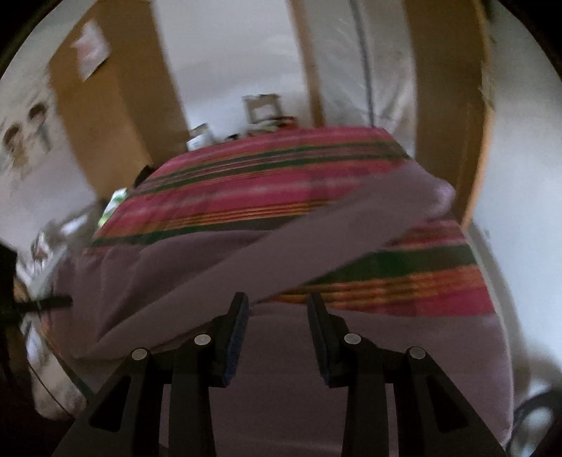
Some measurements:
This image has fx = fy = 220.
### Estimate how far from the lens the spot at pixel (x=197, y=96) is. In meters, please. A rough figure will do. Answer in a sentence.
Seen from the camera, the spot at pixel (x=197, y=96) lies at a depth of 1.27 m.

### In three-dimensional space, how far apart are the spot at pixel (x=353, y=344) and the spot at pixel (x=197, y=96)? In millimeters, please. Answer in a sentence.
The actual distance between the spot at pixel (x=353, y=344) and the spot at pixel (x=197, y=96) is close to 1753 mm.

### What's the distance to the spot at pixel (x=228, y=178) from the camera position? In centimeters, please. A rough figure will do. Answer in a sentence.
The spot at pixel (x=228, y=178) has a depth from the camera of 43 cm.

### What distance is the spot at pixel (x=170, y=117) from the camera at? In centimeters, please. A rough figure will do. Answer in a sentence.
Seen from the camera, the spot at pixel (x=170, y=117) lies at a depth of 122 cm.

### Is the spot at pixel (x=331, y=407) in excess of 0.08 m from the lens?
Yep.

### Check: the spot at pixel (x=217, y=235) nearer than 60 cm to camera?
Yep.

